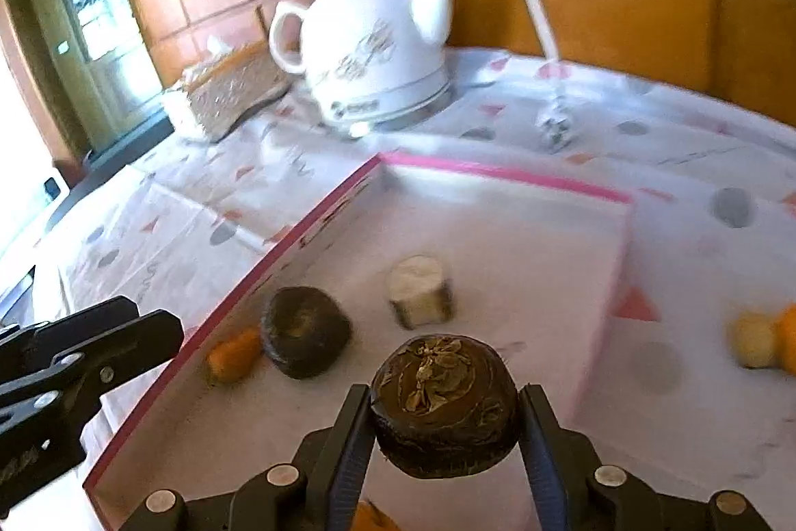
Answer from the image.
Q1. If someone said the pale ball is to the right of the dark brown round fruit at (x=444, y=411) in this photo, would they be wrong? Format: JSON
A1. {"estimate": "no"}

Q2. Want the pale ball farther from the image centre? Push it from which side, right or left? Format: JSON
A2. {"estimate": "left"}

Q3. With one ping from a sonar on the camera, would it pick up the echo off the pale ball before the one off the dark brown round fruit at (x=444, y=411)? Format: JSON
A3. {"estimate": "no"}

